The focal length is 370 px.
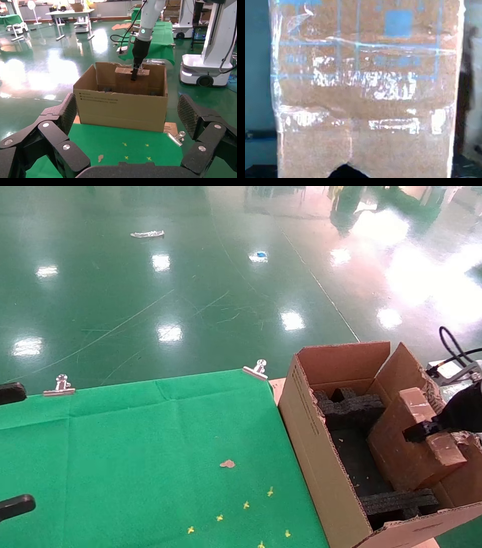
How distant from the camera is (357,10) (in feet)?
0.33

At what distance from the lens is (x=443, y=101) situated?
106 millimetres

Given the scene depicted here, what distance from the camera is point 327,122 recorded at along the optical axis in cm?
10.4

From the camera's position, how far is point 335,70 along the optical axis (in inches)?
4.04

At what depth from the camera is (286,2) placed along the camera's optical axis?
0.326 ft

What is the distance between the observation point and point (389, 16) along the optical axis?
0.336ft

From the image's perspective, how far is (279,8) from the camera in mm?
99

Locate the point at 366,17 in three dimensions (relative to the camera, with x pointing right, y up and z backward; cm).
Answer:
(0.1, 1.9, -10.2)

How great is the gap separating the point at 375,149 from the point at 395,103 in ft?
0.05

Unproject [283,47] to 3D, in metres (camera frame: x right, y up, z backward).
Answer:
(-0.022, 0.011, -0.101)

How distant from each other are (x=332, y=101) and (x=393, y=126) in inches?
0.74

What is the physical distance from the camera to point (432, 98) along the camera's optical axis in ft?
0.35

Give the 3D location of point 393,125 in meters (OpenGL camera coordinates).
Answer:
(0.008, -0.010, -0.106)

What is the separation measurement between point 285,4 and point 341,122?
35 millimetres

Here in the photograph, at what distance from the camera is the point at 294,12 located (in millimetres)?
100

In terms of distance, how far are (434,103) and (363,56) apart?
0.02 meters
